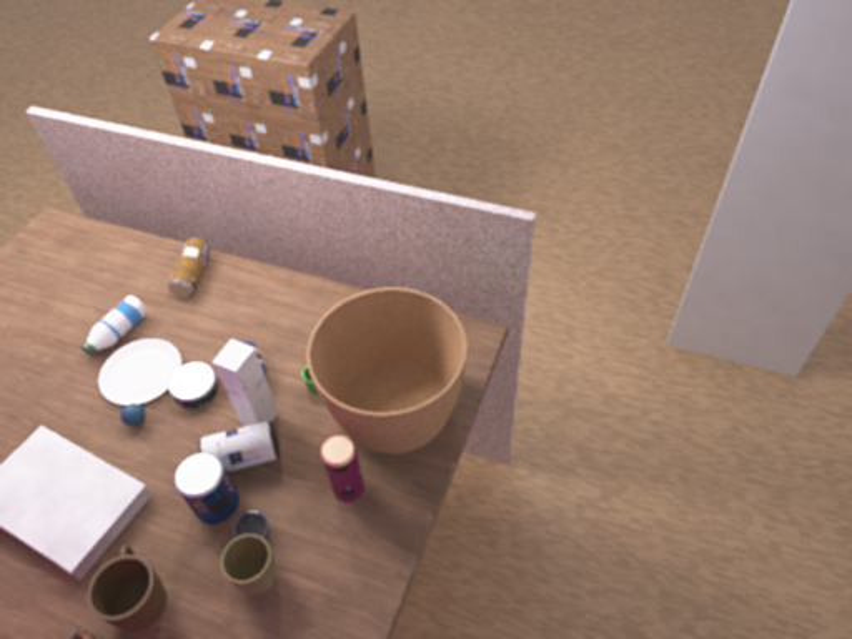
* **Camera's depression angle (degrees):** 50
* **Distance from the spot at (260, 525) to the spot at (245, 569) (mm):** 73
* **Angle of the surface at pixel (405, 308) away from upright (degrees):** 6
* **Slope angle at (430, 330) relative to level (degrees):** 81
